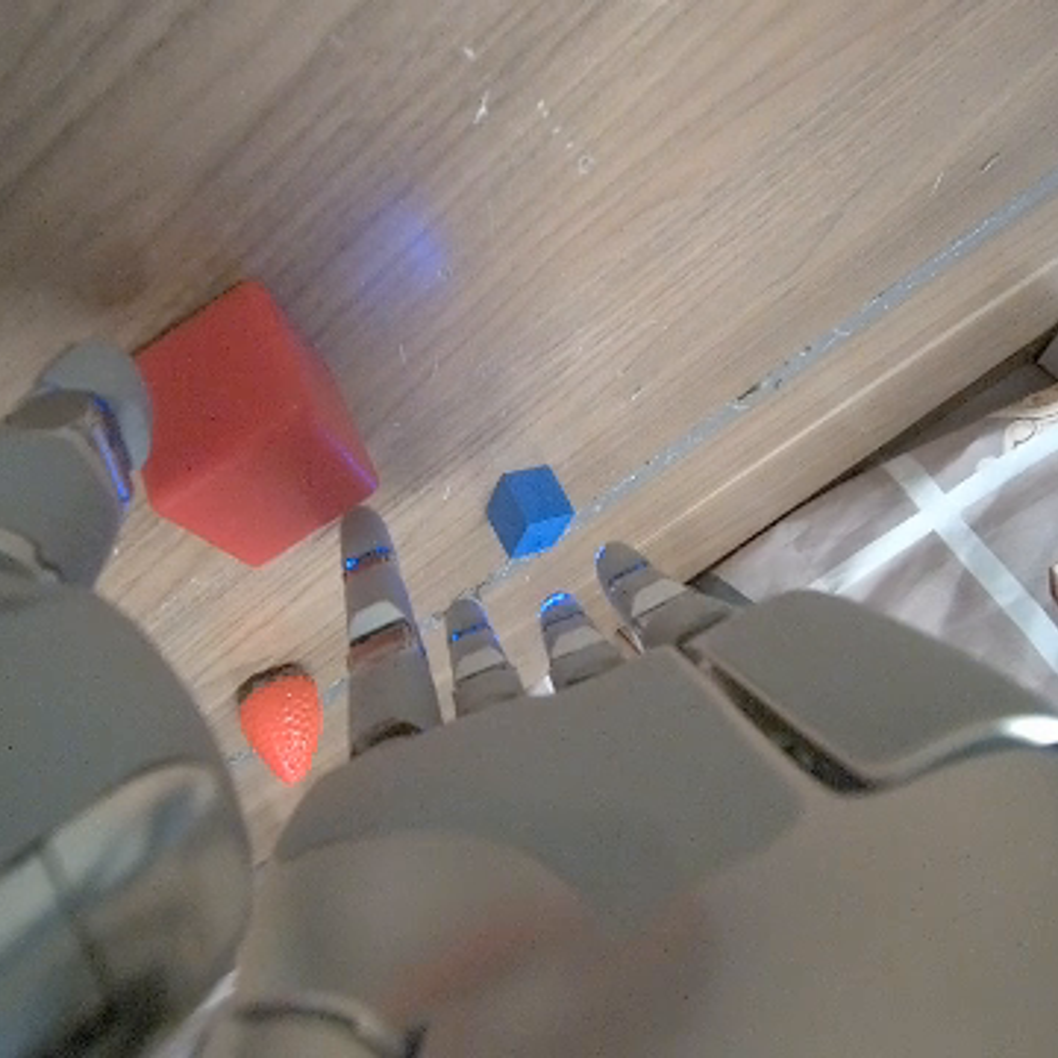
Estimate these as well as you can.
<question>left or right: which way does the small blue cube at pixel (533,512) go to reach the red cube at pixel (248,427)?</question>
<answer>left</answer>
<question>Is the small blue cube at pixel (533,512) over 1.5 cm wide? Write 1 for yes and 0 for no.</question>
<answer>1</answer>
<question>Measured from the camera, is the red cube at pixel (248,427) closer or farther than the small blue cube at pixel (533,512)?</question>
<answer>closer</answer>
